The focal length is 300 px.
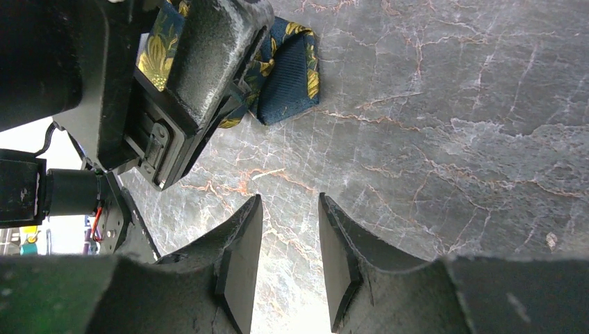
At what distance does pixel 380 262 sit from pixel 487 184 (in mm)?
85

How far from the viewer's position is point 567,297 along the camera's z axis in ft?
0.102

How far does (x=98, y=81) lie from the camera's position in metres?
0.088

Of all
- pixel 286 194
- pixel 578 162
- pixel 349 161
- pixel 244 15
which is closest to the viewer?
pixel 244 15

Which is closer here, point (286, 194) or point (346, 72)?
point (346, 72)

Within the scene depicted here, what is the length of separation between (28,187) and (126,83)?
35.6cm

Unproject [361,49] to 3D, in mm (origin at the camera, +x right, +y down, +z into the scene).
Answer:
(39, -68, 171)

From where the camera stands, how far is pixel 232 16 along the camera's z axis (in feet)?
0.261

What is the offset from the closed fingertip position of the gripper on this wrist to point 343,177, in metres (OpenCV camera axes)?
(0.031, -0.011, 0.023)

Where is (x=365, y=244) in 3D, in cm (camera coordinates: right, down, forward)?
(2.1, 2.2, 8.6)

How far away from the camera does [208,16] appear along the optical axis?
8.3cm

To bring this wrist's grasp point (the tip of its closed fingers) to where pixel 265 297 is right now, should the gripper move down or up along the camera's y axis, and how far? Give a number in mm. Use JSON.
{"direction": "down", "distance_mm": 73}

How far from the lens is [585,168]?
0.107 metres

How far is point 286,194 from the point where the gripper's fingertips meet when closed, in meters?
0.052

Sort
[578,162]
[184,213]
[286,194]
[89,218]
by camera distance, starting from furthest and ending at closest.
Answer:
1. [89,218]
2. [184,213]
3. [286,194]
4. [578,162]

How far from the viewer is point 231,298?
0.245 feet

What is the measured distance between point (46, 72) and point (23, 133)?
0.701 metres

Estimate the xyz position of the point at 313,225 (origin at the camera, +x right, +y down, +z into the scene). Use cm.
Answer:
(1.3, 3.5, 18.5)

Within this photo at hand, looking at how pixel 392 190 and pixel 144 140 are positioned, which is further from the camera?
pixel 392 190

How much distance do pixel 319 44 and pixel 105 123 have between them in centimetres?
13.6

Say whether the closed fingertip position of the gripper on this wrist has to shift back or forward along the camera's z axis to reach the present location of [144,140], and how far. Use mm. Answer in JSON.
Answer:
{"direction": "back", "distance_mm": 24}

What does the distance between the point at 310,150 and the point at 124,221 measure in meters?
0.286

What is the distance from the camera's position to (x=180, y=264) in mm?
65

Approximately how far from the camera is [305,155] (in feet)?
0.631

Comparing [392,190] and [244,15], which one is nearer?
[244,15]

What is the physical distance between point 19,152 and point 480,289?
1.516 ft

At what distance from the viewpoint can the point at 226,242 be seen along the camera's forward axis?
88 mm
